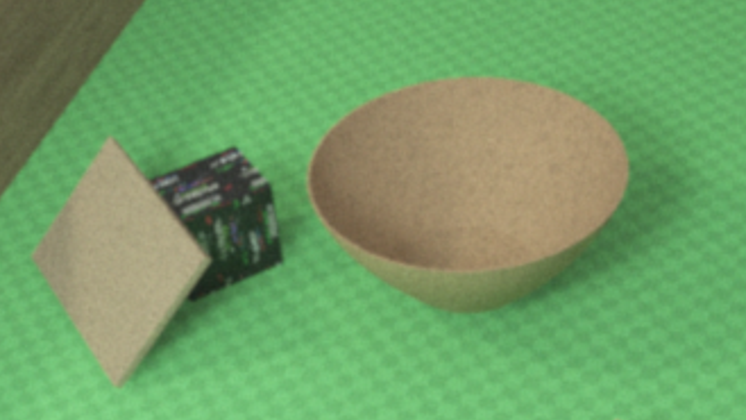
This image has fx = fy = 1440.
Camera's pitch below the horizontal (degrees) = 38
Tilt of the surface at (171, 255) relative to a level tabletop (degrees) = 43
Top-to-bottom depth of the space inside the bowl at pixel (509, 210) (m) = 0.09
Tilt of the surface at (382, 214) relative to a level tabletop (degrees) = 51
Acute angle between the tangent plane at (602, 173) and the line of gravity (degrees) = 29
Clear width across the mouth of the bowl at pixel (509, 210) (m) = 0.22
